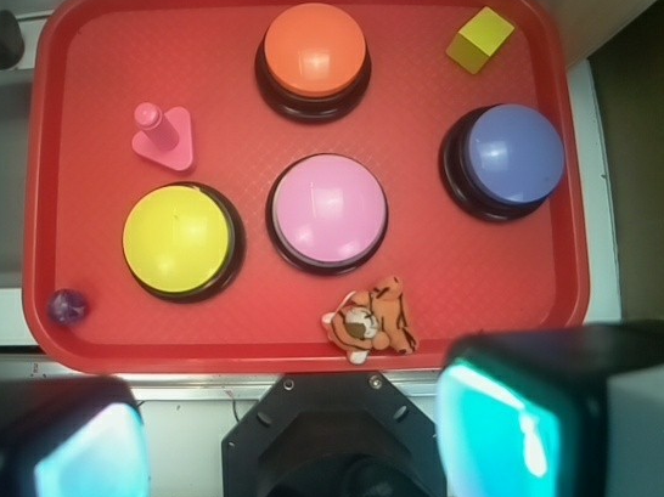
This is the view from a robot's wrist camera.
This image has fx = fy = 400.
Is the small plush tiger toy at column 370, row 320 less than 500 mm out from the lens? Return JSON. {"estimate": true}
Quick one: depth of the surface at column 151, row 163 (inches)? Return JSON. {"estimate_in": 11}
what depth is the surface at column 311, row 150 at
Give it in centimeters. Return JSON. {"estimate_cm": 30}
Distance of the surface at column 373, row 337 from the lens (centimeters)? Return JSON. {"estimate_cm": 26}
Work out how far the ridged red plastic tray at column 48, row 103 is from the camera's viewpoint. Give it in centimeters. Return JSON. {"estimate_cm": 27}
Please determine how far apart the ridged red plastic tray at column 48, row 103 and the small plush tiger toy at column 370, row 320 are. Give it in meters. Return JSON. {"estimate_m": 0.28}
